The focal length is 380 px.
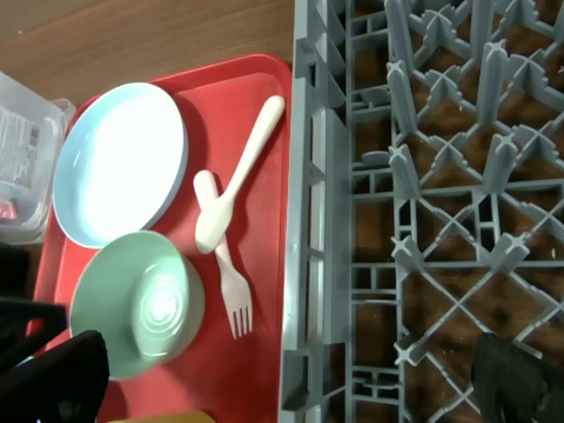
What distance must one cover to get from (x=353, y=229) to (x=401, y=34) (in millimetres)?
145

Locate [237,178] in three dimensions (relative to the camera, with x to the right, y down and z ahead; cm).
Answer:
(-3.9, -3.0, 33.9)

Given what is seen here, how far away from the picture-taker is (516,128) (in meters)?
0.243

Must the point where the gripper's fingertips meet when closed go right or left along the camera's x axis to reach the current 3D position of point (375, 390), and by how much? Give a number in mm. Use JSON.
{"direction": "right", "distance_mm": 60}

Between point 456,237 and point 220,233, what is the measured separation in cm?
18.9

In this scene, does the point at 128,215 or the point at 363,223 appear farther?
the point at 128,215

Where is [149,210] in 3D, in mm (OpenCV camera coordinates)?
(-134, -1, 388)

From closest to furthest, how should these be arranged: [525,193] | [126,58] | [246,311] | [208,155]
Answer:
[525,193] → [246,311] → [208,155] → [126,58]

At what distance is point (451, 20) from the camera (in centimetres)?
28.4

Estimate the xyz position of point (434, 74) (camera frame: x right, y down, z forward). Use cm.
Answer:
(11.0, -9.9, 27.1)

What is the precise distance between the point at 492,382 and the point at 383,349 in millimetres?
190

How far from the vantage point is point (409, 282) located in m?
0.266

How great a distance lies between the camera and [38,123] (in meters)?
0.448

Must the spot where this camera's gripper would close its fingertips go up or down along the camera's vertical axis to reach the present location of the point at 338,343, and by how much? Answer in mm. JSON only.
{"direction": "down", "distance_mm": 52}

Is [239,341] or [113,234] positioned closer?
[239,341]

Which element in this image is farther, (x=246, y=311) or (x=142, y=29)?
(x=142, y=29)

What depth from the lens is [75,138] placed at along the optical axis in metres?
0.442

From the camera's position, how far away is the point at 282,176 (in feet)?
1.100

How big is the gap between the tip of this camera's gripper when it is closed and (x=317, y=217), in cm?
15.3

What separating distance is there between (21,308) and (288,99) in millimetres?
257

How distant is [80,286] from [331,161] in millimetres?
243

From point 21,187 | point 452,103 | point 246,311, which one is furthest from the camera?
point 21,187

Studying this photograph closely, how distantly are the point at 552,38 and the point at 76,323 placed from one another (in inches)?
16.89

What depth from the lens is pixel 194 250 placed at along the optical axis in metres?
0.356

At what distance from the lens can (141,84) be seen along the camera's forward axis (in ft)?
1.346

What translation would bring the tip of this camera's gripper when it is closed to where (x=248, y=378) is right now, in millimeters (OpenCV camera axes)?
(-28, 99, 208)

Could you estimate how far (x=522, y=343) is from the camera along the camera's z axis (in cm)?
22.8
